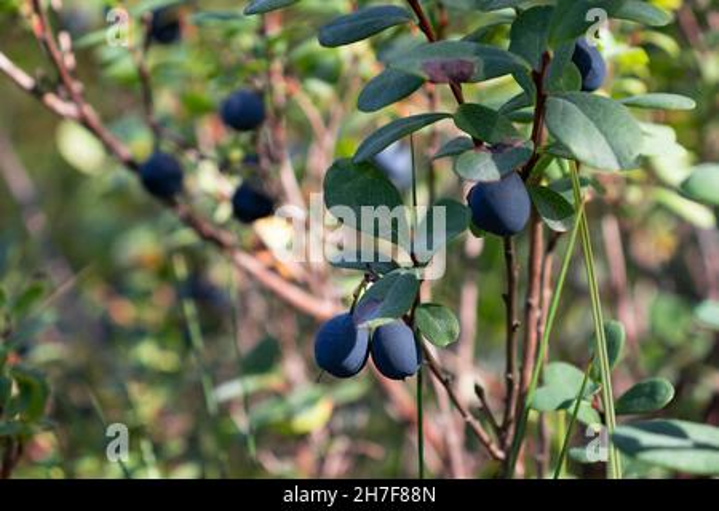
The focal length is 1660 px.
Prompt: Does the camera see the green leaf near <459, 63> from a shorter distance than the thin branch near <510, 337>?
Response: yep

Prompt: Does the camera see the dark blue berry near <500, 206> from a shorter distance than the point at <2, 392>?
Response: yep

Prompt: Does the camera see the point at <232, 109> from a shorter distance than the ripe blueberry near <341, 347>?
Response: nope

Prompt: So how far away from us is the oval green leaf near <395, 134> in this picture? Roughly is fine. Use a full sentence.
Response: From the viewpoint of this photo, the oval green leaf near <395, 134> is 0.28 meters away.

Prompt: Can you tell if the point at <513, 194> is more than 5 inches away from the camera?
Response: yep

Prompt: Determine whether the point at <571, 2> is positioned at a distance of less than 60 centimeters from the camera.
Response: yep

